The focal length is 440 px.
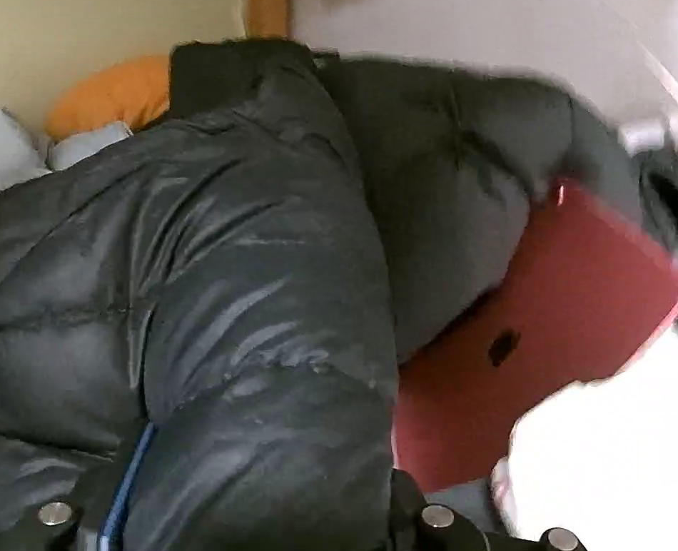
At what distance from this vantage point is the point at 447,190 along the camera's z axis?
316 mm

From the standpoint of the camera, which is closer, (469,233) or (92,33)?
(469,233)

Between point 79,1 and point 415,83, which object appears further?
point 79,1

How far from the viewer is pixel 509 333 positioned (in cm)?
29.2

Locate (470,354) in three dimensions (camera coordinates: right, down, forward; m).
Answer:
(0.100, 0.056, 0.316)

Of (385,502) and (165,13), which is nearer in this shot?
(385,502)

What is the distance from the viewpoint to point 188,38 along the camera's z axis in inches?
33.16

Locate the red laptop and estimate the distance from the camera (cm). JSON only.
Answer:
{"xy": [569, 321], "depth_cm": 24.9}

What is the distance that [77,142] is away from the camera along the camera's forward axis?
587 mm

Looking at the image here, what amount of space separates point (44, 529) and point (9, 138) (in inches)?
26.18

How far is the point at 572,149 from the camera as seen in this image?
0.919 ft

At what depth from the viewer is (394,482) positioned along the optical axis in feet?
0.29

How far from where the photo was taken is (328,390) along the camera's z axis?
3.59 inches

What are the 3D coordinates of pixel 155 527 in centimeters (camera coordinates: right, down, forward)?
(-3.3, 4.8, 6.8)

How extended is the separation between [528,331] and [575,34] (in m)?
0.42

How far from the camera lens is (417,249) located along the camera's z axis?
12.67 inches

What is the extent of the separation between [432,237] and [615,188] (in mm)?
147

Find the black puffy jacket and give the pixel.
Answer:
(176,300)

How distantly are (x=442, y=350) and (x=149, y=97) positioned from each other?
0.64 metres
